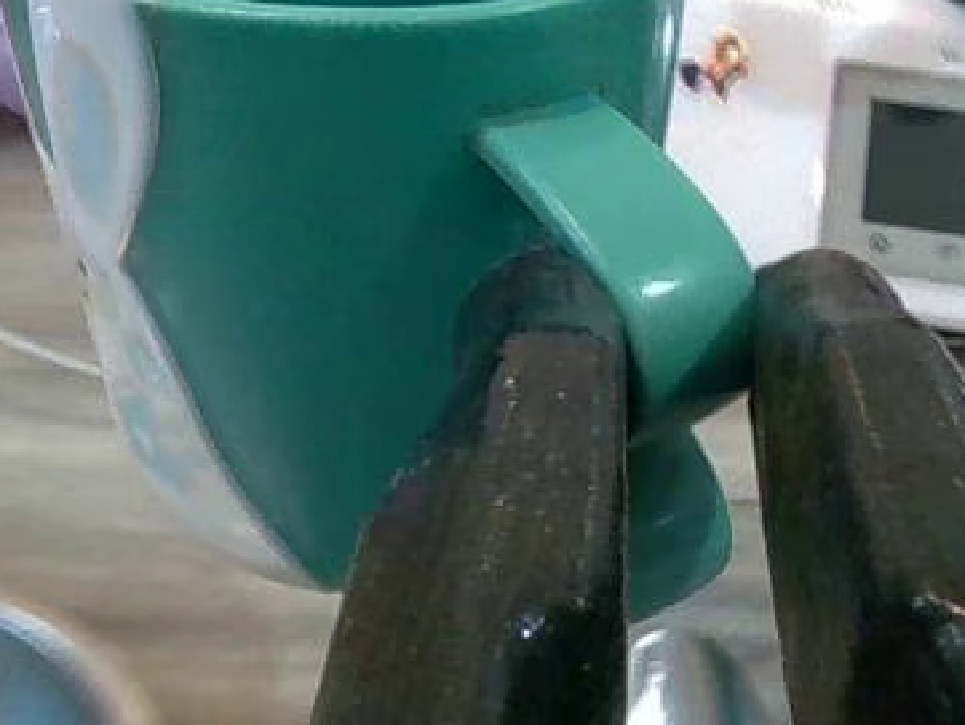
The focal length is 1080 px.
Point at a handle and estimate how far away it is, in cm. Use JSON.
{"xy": [621, 204], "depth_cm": 9.9}
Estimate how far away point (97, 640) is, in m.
0.242
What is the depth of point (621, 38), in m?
0.113
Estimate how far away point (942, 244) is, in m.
0.420
